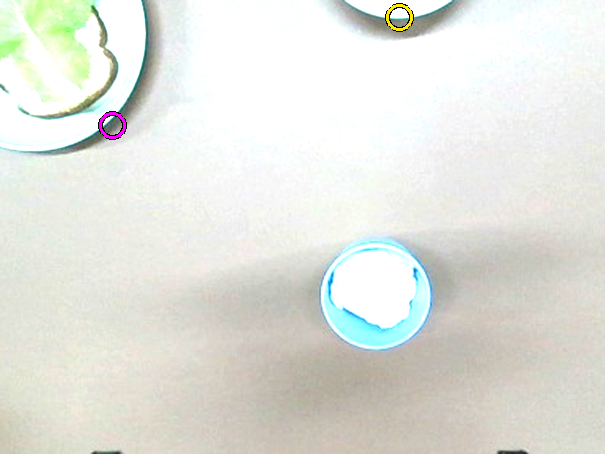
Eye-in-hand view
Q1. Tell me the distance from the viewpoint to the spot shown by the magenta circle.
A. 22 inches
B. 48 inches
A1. A

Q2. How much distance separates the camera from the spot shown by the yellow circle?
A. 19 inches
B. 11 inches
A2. A

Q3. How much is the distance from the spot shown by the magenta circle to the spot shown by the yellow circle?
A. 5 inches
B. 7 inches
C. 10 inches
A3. C

